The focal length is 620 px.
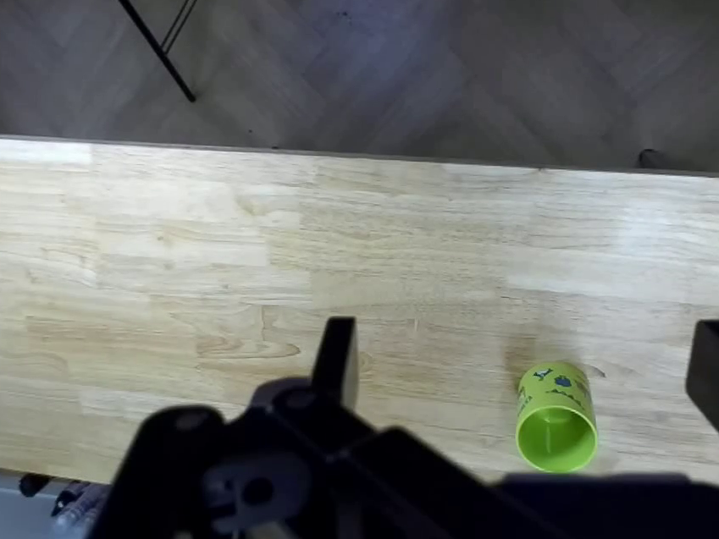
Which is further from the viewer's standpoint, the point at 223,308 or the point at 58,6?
the point at 58,6

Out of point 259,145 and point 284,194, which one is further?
point 259,145

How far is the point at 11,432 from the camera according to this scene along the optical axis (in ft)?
3.221

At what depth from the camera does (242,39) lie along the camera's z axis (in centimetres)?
140.9

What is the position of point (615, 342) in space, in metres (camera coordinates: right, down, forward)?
(0.290, 0.083, 0.683)

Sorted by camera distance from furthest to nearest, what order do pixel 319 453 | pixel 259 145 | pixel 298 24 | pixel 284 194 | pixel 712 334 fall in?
pixel 259 145
pixel 298 24
pixel 284 194
pixel 712 334
pixel 319 453

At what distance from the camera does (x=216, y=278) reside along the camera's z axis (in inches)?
31.02

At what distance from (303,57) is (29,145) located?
729 mm

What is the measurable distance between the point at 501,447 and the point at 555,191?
0.335 meters

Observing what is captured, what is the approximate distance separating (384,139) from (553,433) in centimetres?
84.7

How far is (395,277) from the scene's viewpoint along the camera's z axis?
2.378 feet

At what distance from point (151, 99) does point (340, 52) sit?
0.483m

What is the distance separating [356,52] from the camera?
1.345m

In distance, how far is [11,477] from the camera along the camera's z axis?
2.113 m

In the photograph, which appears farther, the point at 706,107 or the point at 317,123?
the point at 317,123

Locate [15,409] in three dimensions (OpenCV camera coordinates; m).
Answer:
(-0.502, 0.207, 0.960)

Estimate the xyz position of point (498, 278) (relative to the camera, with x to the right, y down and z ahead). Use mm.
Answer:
(157, 11, 692)

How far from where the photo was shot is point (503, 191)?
655mm

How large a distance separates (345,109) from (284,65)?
0.167 meters

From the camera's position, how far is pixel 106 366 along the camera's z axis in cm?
88.6

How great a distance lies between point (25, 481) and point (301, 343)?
159.5 cm

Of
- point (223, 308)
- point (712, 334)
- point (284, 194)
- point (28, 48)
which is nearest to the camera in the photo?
point (712, 334)

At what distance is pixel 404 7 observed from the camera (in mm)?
1290
